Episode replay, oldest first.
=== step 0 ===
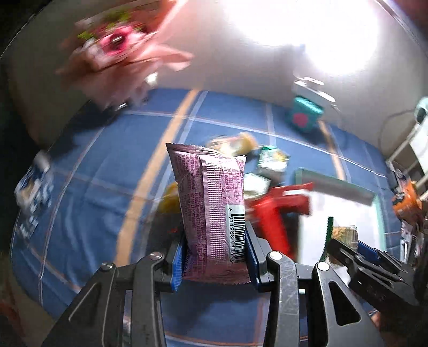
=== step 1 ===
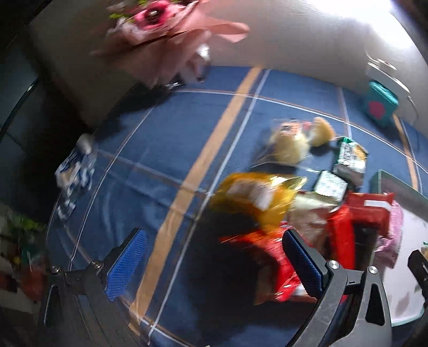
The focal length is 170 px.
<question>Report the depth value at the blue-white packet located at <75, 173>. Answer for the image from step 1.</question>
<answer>around 27.3 cm</answer>
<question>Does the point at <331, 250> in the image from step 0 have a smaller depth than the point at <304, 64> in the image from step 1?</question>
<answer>yep</answer>
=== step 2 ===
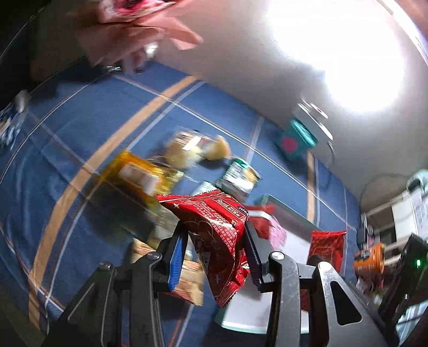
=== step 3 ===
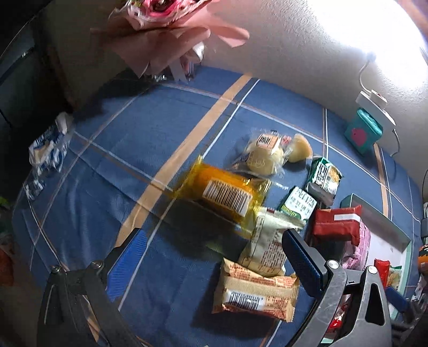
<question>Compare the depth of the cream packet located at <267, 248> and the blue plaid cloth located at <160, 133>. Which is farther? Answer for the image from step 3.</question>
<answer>the blue plaid cloth</answer>
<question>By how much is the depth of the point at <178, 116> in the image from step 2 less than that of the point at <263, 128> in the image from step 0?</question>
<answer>6.6 cm</answer>
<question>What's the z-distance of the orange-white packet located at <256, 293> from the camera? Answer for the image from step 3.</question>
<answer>around 13.7 cm</answer>
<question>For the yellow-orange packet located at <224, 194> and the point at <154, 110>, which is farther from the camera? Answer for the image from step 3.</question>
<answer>the point at <154, 110></answer>
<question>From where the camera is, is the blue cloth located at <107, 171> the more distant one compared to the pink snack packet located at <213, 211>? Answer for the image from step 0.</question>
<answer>yep</answer>
